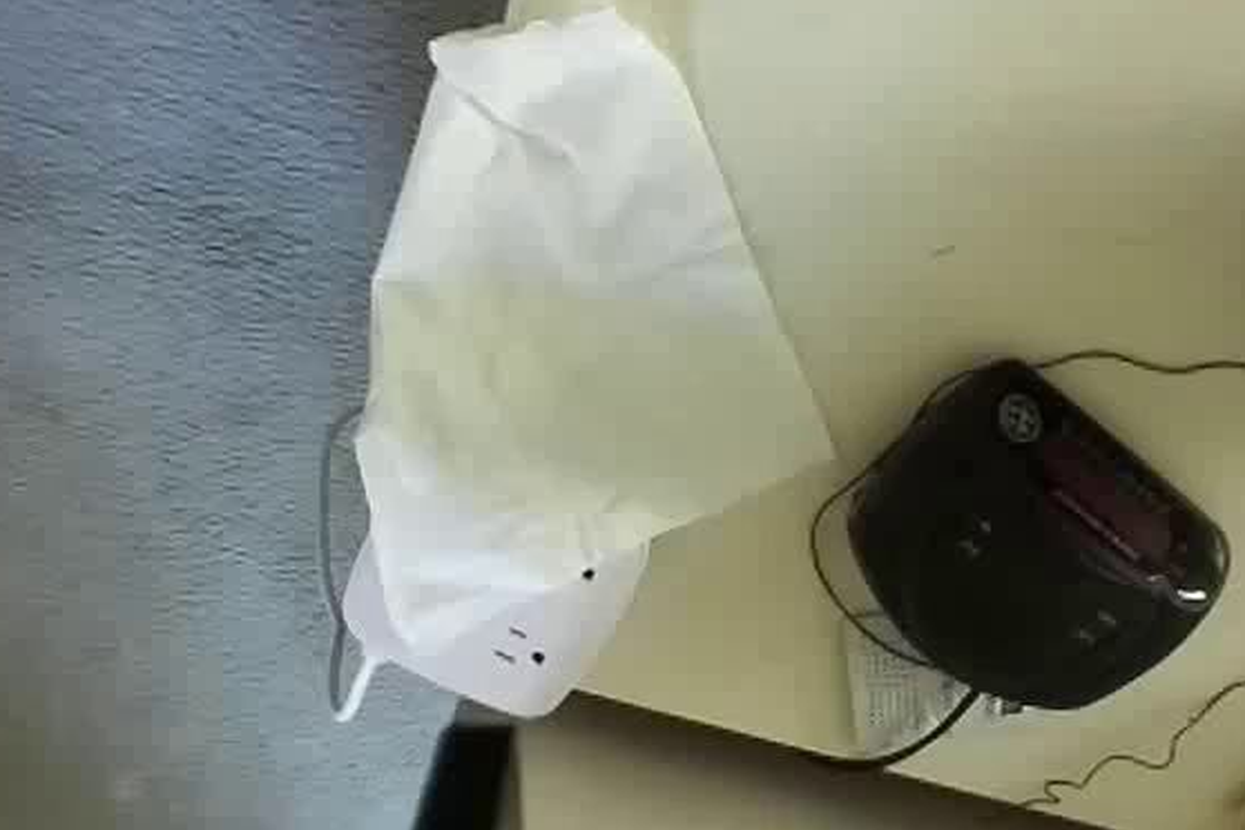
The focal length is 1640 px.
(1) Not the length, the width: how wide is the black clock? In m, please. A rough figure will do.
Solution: ~0.13 metres
